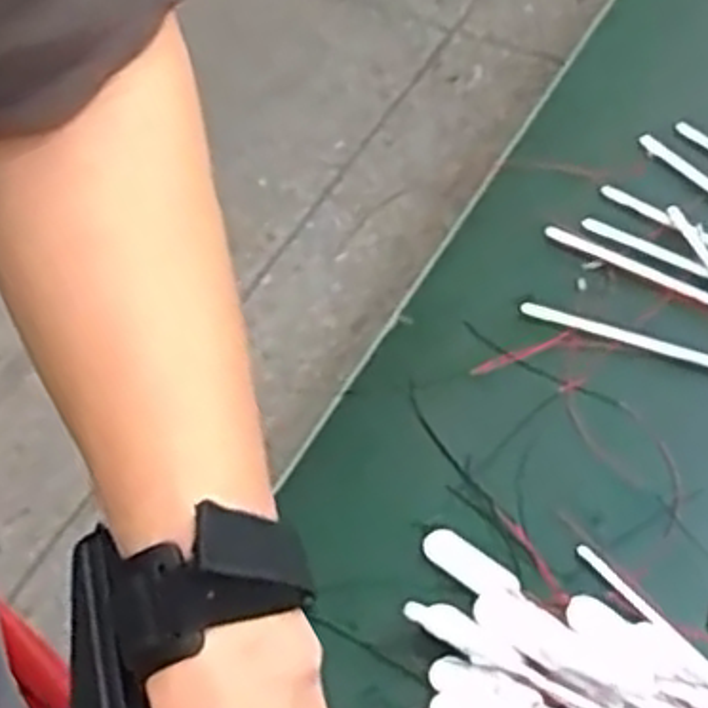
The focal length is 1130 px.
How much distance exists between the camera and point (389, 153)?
1684 millimetres

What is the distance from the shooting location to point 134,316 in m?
0.352

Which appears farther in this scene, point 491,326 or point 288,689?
point 491,326

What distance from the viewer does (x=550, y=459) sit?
0.486m

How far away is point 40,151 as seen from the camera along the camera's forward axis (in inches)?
14.17

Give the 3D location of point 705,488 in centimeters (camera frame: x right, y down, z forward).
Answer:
(15.0, 5.7, 46.8)

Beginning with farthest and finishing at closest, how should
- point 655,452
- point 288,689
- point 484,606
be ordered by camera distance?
1. point 655,452
2. point 484,606
3. point 288,689

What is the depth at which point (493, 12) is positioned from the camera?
188.7cm

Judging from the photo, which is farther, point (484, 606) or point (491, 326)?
point (491, 326)

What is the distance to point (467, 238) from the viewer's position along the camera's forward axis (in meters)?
0.576

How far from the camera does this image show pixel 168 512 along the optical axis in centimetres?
33.6

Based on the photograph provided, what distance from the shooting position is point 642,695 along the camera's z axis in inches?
15.40

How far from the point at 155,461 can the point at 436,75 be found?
5.085ft

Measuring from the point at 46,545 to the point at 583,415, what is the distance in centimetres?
94.0

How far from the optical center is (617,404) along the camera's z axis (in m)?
0.506

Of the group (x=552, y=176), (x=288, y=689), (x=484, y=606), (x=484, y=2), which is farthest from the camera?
(x=484, y=2)

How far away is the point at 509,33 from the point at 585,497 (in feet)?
4.967

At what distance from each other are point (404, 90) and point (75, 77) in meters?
1.473

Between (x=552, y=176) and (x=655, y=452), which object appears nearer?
(x=655, y=452)

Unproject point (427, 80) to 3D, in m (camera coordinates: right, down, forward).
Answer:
(0.116, -0.413, 1.793)

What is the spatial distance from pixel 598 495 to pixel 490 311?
0.116 metres

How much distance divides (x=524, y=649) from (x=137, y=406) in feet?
0.573

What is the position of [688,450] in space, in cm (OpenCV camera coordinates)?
(14.7, 4.2, 48.3)
